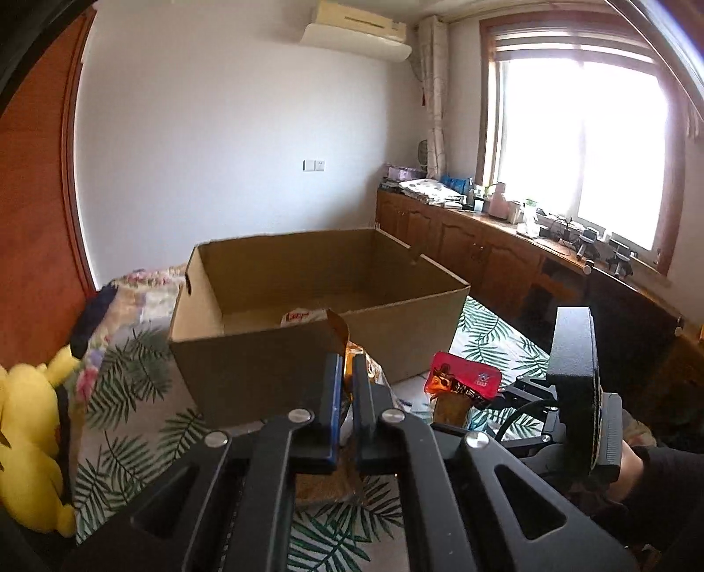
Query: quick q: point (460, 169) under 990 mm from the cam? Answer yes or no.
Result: no
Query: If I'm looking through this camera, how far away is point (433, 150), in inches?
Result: 72 in
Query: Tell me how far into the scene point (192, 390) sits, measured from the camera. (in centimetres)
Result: 20 cm
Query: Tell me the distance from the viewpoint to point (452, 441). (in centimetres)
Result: 7 cm
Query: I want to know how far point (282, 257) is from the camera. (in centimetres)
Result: 42 cm
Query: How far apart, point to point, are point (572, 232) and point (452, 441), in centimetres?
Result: 165 cm
